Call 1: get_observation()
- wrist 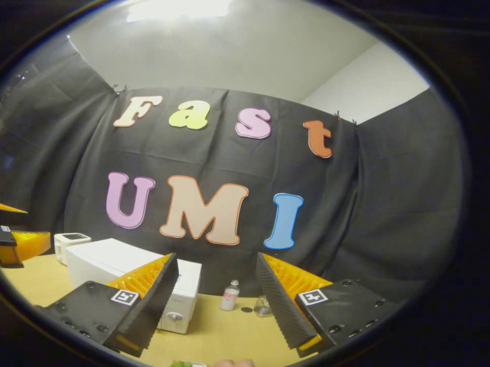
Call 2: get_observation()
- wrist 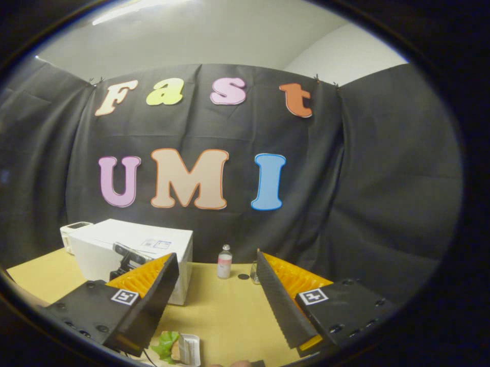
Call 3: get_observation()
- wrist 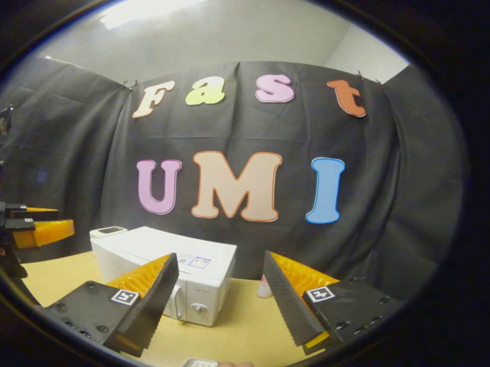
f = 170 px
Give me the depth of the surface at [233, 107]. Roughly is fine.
67 centimetres

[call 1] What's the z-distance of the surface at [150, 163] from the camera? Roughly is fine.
68 centimetres

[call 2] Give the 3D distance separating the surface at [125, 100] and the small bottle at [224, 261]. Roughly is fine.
110 centimetres

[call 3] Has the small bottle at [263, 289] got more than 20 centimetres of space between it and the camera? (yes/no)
Yes

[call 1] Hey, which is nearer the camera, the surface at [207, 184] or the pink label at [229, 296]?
The pink label at [229, 296]

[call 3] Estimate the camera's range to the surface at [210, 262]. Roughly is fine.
38 centimetres

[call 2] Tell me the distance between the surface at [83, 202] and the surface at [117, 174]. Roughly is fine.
33 centimetres

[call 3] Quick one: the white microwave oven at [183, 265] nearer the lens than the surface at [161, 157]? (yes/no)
Yes

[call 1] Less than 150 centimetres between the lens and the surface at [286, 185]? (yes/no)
Yes

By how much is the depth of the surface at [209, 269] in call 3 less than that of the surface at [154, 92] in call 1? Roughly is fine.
44 centimetres

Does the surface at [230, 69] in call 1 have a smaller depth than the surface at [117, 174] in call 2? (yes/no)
No

